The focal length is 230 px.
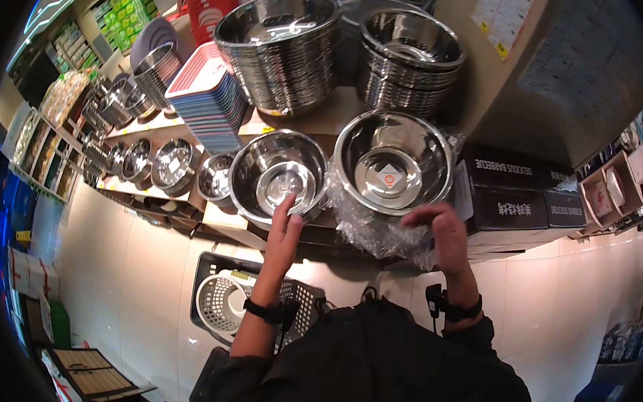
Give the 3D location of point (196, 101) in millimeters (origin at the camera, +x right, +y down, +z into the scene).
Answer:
(-343, -263, 511)

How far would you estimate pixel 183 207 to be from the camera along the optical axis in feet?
3.209

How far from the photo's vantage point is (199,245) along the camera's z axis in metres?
1.459

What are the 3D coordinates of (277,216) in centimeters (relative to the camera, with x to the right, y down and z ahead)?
(-7.8, 2.7, 40.6)

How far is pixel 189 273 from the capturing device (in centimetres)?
140.5

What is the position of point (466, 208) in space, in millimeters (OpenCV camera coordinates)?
(303, 20, 411)

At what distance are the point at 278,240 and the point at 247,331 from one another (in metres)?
0.184

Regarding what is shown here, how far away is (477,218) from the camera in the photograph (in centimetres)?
37.7

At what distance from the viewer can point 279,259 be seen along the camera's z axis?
37.3 cm

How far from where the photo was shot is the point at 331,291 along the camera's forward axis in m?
1.308

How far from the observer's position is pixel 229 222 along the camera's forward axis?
769 mm

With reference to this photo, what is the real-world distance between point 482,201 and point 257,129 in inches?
23.84

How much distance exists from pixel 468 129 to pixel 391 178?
21.1 centimetres

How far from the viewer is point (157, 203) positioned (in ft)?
3.288

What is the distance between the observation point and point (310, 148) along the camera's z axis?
577 mm

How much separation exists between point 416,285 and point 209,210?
1.202 metres

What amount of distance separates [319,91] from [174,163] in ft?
1.950

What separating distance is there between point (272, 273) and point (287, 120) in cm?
43.0
